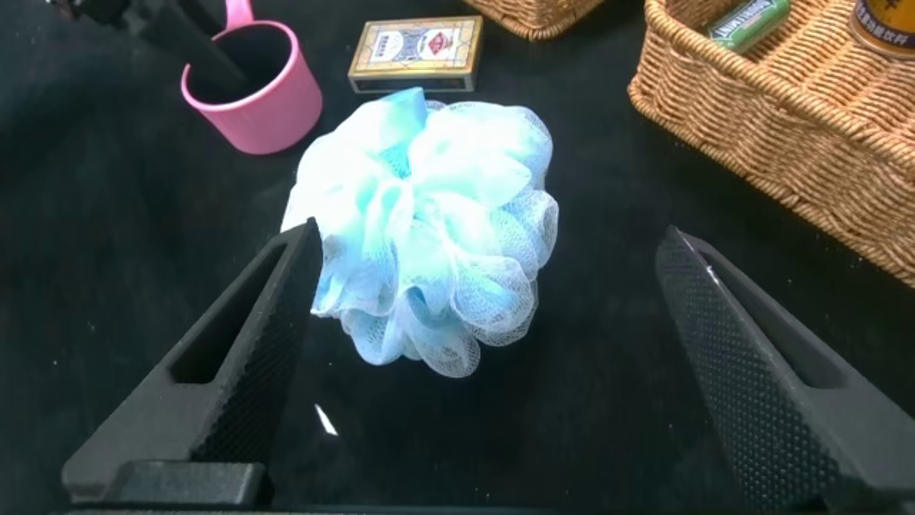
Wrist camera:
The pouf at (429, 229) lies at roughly 18.4 cm from the camera.
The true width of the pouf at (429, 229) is 12.4 cm.
